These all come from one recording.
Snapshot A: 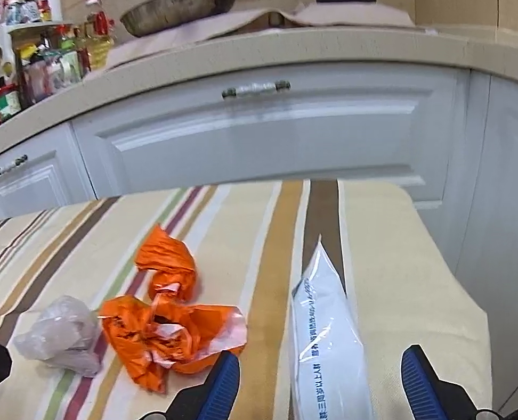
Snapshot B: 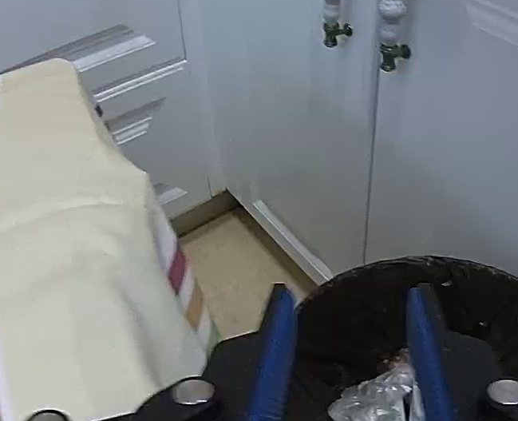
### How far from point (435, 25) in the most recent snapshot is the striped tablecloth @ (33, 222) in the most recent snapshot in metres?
0.328 m.

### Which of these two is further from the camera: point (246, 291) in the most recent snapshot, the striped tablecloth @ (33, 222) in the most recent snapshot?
Point (246, 291) in the most recent snapshot.

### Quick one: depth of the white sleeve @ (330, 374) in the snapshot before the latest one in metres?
0.127 m.

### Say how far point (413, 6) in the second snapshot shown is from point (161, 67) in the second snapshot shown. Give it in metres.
0.488 m.

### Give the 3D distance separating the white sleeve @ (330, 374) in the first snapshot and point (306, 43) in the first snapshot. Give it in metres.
0.517 m.

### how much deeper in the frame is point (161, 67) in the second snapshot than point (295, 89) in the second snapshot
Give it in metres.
0.174 m.

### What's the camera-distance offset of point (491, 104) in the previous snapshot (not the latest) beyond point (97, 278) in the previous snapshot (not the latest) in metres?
0.194 m.

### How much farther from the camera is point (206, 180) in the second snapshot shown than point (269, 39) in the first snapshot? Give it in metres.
0.469 m.

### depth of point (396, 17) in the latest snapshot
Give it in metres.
0.370 m.

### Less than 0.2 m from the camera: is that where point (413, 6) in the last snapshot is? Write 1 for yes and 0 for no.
0

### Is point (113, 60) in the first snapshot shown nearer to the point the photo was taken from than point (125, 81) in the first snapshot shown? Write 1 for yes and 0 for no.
0

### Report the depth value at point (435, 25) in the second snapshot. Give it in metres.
0.363 m.

